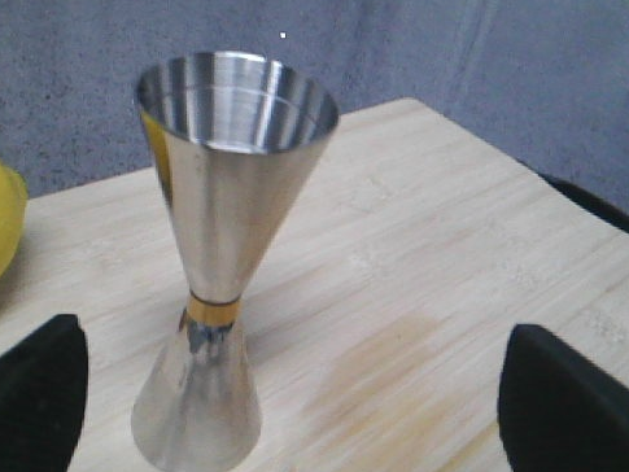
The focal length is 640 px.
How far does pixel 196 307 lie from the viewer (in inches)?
6.92

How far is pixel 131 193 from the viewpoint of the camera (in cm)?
29.6

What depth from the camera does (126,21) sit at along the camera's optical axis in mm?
495

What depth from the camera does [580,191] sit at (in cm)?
38.4

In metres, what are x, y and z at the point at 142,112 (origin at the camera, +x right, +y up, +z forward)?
(-0.037, 0.026, 0.134)

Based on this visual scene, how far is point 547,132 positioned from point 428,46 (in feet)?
0.502

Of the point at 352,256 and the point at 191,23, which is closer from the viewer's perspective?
the point at 352,256

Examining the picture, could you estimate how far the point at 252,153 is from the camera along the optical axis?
0.129 meters

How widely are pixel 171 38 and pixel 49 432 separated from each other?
43.3 cm

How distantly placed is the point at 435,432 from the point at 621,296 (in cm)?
13.2

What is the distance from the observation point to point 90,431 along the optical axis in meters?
0.204

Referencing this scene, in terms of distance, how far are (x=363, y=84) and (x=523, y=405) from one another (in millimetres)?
396

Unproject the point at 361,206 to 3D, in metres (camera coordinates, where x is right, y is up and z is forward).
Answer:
(0.024, 0.015, 0.322)

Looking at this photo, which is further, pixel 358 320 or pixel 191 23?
pixel 191 23

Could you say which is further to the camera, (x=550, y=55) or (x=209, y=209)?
(x=550, y=55)

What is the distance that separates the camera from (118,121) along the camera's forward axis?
1.239 ft

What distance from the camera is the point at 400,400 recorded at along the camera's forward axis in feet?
0.768

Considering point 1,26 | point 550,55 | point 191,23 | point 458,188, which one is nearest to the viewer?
point 458,188

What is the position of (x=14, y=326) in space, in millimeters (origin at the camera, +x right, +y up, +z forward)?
(-105, -31, 227)

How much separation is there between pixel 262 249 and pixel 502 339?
0.144 meters

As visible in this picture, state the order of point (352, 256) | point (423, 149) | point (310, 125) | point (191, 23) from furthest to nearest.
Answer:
point (191, 23) → point (423, 149) → point (352, 256) → point (310, 125)

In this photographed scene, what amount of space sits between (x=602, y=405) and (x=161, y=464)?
14.6 centimetres

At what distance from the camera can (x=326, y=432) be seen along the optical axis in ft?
0.718
